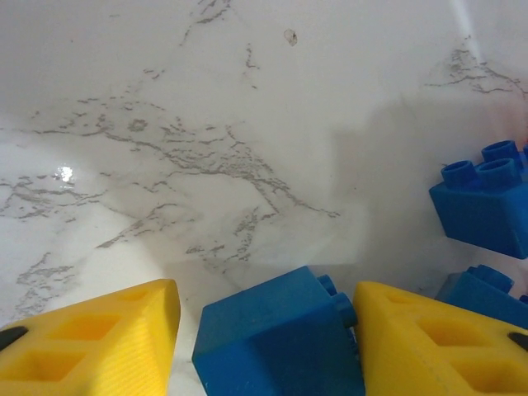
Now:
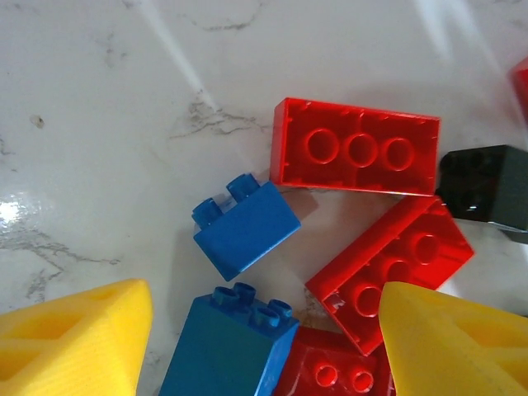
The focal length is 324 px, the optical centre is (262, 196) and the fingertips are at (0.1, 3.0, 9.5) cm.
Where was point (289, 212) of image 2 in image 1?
out of view
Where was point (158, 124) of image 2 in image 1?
[415, 66]
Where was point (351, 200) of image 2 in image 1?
out of view
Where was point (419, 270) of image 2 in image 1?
out of view
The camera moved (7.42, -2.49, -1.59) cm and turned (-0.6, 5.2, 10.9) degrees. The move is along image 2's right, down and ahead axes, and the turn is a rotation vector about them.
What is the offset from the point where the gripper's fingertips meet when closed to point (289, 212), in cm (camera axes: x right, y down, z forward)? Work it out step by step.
Match in image 1: out of view, so can't triangulate
Depth by eye ≈ 10.9 cm
Right of the camera = (x - centre x) × depth / focal length = (289 - 262) × 10.9 / 324 = 0.9 cm
Down from the camera = (y - centre y) × depth / focal length = (212 - 196) × 10.9 / 324 = 0.5 cm
From the fingertips = (right, down, depth) - fingertips = (0.9, 0.5, 10.9) - (0.1, 3.0, 9.5) = (0.8, -2.5, 1.4) cm
If I closed now, would that point be between the fingertips? no
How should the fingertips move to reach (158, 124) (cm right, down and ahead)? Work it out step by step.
Match in image 1: (415, 66)
Lens distortion: small
With the camera's turn undone = (415, 66) rotated by (0.6, -5.2, -10.9) degrees = (355, 43)
Parallax in x = 355 - 158 = 197 px
Pixels from centre = 355 - 262 = 93 px
Depth = (focal length × move right - pixels from centre × move ahead) / parallax = (324 × 7.42 - 93 × (-1.59)) / 197 = (2404.08 - (-147.87)) / 197 = 2551.95 / 197 = 13.0 cm
Right of the camera = (x - centre x) × depth / focal length = (158 - 262) × 13.0 / 324 = -4.2 cm
Down from the camera = (y - centre y) × depth / focal length = (124 - 196) × 13.0 / 324 = -2.9 cm
From the fingertips = (right, down, depth) - fingertips = (-4.2, -2.9, 13.0) - (0.1, 3.0, 9.5) = (-4.3, -5.9, 3.5) cm
If I closed now, would that point be between the fingertips? no
